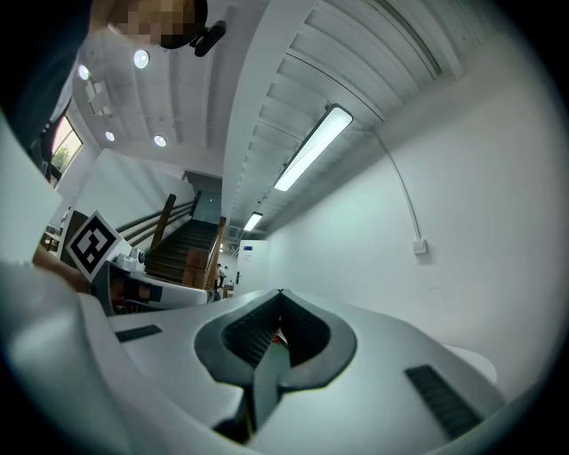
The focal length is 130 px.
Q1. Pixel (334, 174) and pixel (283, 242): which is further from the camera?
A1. Comparing how far pixel (334, 174) and pixel (283, 242) are from the camera, the farther is pixel (283, 242).

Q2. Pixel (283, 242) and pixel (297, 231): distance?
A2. Going straight from pixel (283, 242) to pixel (297, 231) covers 0.60 m.

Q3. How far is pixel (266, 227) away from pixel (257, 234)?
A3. The distance separating pixel (266, 227) and pixel (257, 234) is roughly 0.40 m.

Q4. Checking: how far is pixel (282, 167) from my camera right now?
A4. Pixel (282, 167) appears at a camera distance of 1.85 m.

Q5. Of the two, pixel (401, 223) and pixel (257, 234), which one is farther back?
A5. Of pixel (401, 223) and pixel (257, 234), the one farther from the camera is pixel (257, 234).

